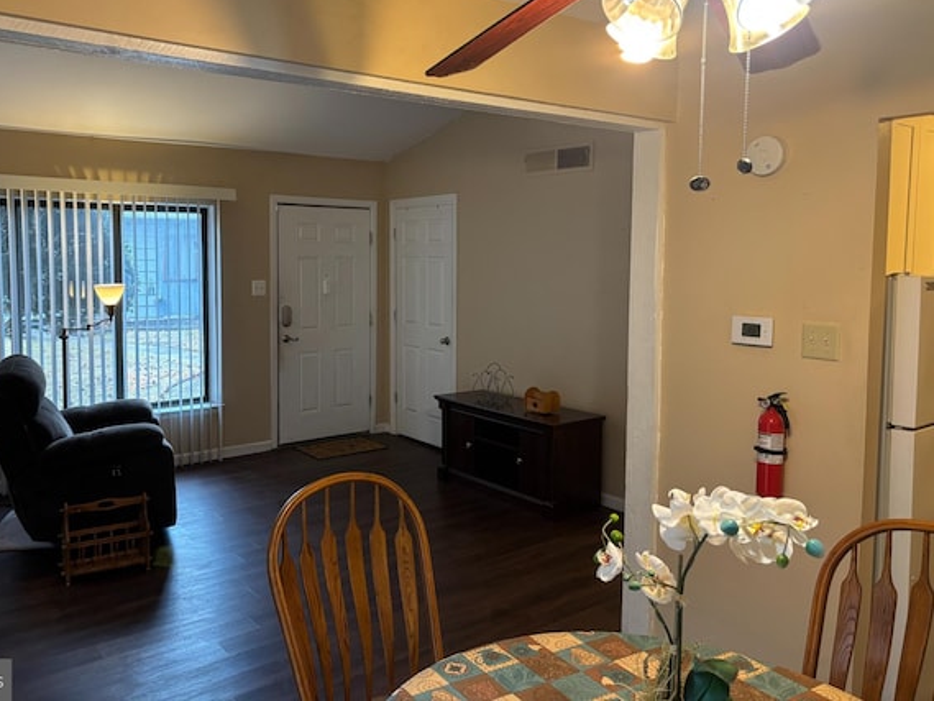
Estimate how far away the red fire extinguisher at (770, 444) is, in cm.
236.3
